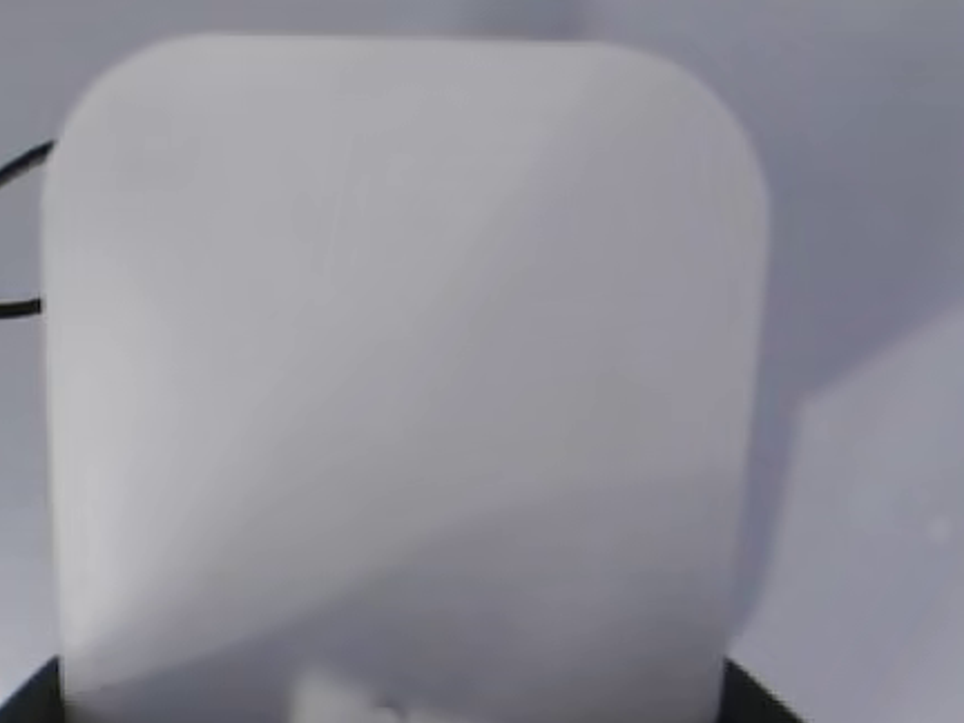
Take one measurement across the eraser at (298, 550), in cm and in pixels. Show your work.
True size ~ 5.9 cm
Edge pixels: (56, 550), (735, 550)
Size in the image = 735 - 56 = 679 px
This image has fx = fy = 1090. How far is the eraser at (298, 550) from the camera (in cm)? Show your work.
Depth = focal length * true size / size in the image = 1090 * 5.9 / 679 = 9.5 cm
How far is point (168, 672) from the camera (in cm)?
9.9
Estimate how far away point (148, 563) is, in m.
0.096
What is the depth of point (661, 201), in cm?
8.8
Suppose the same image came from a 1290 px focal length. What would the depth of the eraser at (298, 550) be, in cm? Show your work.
Depth = focal length * true size / size in the image = 1290 * 5.9 / 679 = 11.2 cm
